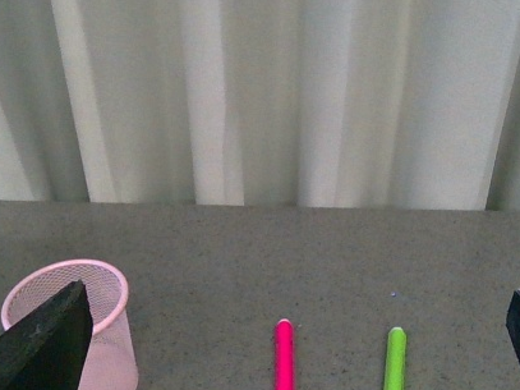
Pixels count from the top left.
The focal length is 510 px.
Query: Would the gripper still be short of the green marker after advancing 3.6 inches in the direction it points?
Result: yep
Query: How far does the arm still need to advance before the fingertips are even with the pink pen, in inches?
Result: 10.0
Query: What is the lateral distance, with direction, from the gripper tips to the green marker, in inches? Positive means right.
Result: 4.5
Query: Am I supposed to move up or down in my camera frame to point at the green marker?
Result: down
